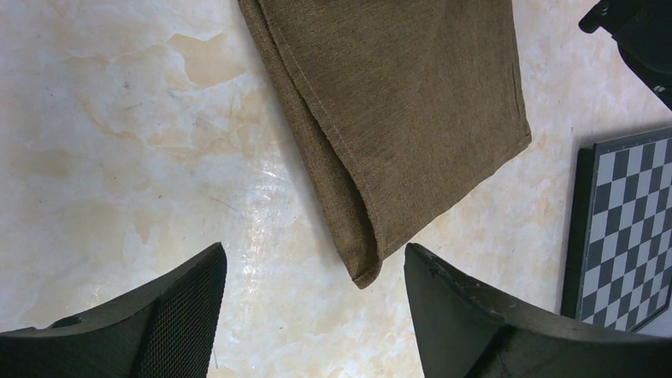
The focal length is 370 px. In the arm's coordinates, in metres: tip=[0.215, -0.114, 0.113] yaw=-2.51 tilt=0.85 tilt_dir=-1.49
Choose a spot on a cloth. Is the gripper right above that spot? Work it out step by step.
Cloth: pixel (393, 72)
Going straight down, the gripper lands at: (235, 212)
Gap right in the image ≈ 0.117 m
Gap up in the image ≈ 0.094 m
Image right, in the arm's axes = (cos(yaw), sin(yaw)) = (cos(-2.51), sin(-2.51)) = (-0.807, -0.590)
Image up, in the arm's axes = (-sin(yaw), cos(yaw)) = (0.590, -0.807)
Move = gap right × image right + gap up × image up = 0.117 × (-0.807, -0.590) + 0.094 × (0.590, -0.807) = (-0.039, -0.145) m
Goal = tip + move = (0.215, -0.114) + (-0.039, -0.145) = (0.176, -0.259) m
Distance to move = √((-0.039)² + (-0.145)²) = 0.150 m
Lined up (within 0.02 m)? 0.150 ≥ 0.02, so no
